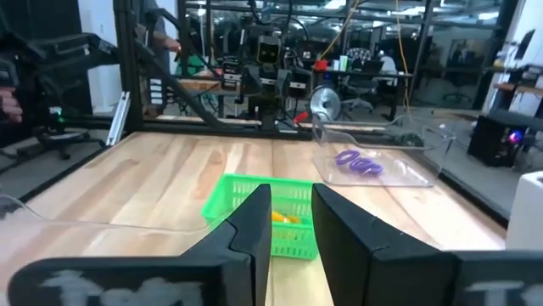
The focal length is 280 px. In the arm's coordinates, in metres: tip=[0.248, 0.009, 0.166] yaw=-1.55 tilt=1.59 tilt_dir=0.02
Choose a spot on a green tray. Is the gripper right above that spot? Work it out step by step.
Green tray: at (292, 229)
Going straight down, the gripper lands: below the image
Error right in the image ~ 0.019 m
Error up in the image ~ 0.163 m
Image right, in the arm's axes = (cos(yaw), sin(yaw)) = (cos(-1.55), sin(-1.55)) = (0.021, -1.000)
Image up, in the arm's axes = (-sin(yaw), cos(yaw)) = (1.000, 0.021)
Move = error right * image right + error up * image up = 0.019 * (0.021, -1.000) + 0.163 * (1.000, 0.021) = (0.163, -0.016) m
New position = tip + move = (0.248, 0.009) + (0.163, -0.016) = (0.411, -0.007) m
Distance to move = sqrt(0.163**2 + (-0.016)**2) = 0.164 m
Lined up (within 0.02 m)? 0.164 >= 0.02, so no
